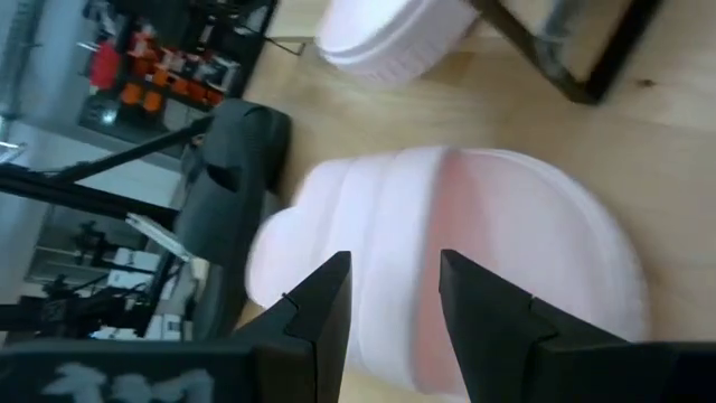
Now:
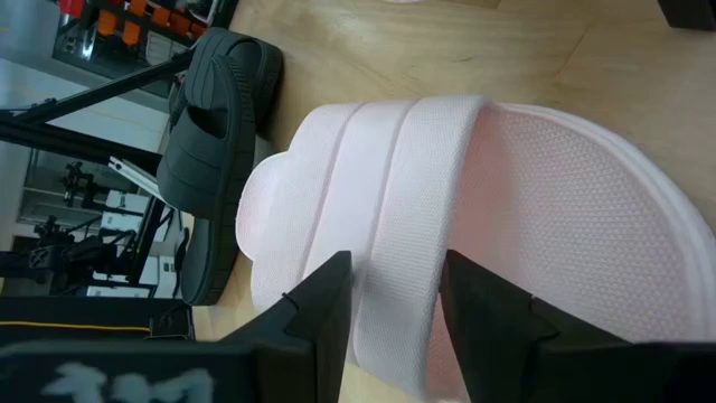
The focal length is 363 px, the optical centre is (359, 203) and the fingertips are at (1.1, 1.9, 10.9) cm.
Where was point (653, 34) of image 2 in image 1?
[560, 107]
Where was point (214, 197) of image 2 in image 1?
[227, 245]
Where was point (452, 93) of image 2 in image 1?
[428, 145]
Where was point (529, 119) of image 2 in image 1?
[488, 158]
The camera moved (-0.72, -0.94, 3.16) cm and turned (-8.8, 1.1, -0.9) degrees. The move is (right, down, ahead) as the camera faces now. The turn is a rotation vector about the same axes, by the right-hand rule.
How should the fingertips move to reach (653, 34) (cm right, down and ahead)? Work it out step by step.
Match in image 1: (560, 107)
Lens distortion: small
Without the rotation = (560, 107) rotated by (8.8, -1.1, 0.9) degrees = (563, 49)
Parallax in x = 563 − 653 = -90 px
Pixels from centre = 563 − 359 = 204 px
Depth = (focal length × move right − pixels from centre × move ahead) / parallax = (363 × (-0.72) − 204 × 3.16) / (-90) = (-261.36 − 644.64) / (-90) = -906 / (-90) = 10.1 cm
Right of the camera ≈ 8.3 cm
Down from the camera ≈ -4.8 cm
From the fingertips = (right, down, depth) − fingertips = (8.3, -4.8, 10.1) − (1.1, 1.9, 10.9) = (7.2, -6.7, -0.8) cm
Is that point where the fingertips would close? no
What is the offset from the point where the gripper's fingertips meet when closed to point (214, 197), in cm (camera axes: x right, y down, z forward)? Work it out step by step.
Match in image 1: (227, 245)
Lens distortion: small
Without the rotation = (227, 245) rotated by (8.8, -1.1, 0.9) degrees = (220, 187)
Parallax in y = 187 − 197 = -10 px
Pixels from centre = 187 − 203 = -16 px
Depth = (focal length × move down − pixels from centre × move ahead) / parallax = (363 × (-0.94) − (-16) × 3.16) / (-10) = (-341.22 − (-50.56)) / (-10) = -290.66 / (-10) = 29.1 cm
Right of the camera = (x − centre x) × depth / focal length = (214 − 359) × 29.1 / 363 = -11.6 cm
Down from the camera = (y − centre y) × depth / focal length = (197 − 203) × 29.1 / 363 = -0.5 cm
From the fingertips = (right, down, depth) − fingertips = (-11.6, -0.5, 29.1) − (1.1, 1.9, 10.9) = (-12.7, -2.4, 18.2) cm
Is that point where the fingertips would close? no
